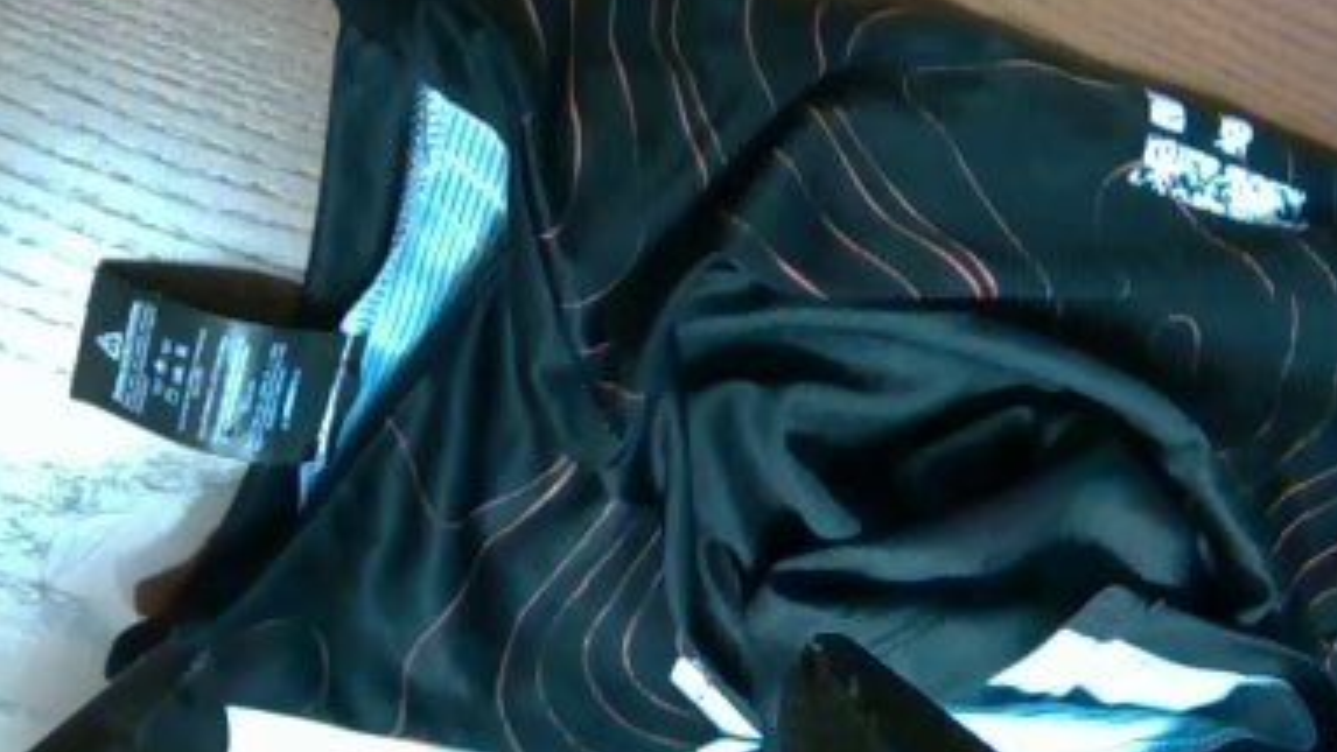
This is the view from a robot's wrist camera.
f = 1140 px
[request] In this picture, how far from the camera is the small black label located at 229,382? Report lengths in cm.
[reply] Its depth is about 22.5 cm.
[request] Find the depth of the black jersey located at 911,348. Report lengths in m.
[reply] Roughly 0.238 m from the viewpoint.
